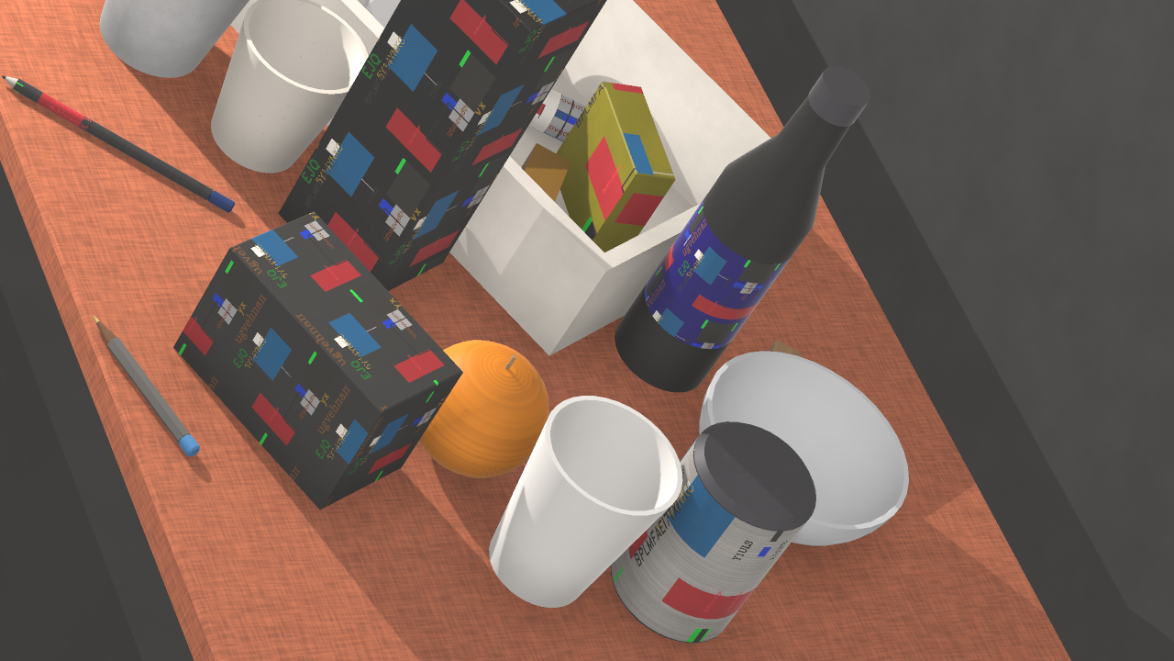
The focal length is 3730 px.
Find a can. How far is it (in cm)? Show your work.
Location: (716, 532)
Endpoints: (641, 623), (781, 441)
Span in pixels = sqrt((781 - 641)**2 + (623 - 441)**2) = 230 px
Actual span ~ 12.7 cm
Distance = focal length * actual span / span in pixels = 3730 * 12.7 / 230 = 206.0 cm
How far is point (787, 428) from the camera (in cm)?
218.8
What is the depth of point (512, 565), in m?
2.004
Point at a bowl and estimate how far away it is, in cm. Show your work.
Location: (821, 434)
Endpoints: (735, 357), (878, 526)
Span in pixels = sqrt((878 - 735)**2 + (526 - 357)**2) = 221 px
Actual span ~ 12.7 cm
Distance = focal length * actual span / span in pixels = 3730 * 12.7 / 221 = 214.3 cm
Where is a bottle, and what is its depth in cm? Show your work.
Location: (737, 242)
Endpoints: (705, 195), (791, 256)
Span in pixels = sqrt((791 - 705)**2 + (256 - 195)**2) = 105 px
Actual span ~ 6.0 cm
Distance = focal length * actual span / span in pixels = 3730 * 6.0 / 105 = 213.1 cm
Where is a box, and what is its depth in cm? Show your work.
Location: (316, 359)
Endpoints: (223, 259), (407, 457)
Span in pixels = sqrt((407 - 223)**2 + (457 - 259)**2) = 270 px
Actual span ~ 14.9 cm
Distance = focal length * actual span / span in pixels = 3730 * 14.9 / 270 = 205.8 cm
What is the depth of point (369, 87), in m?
2.056
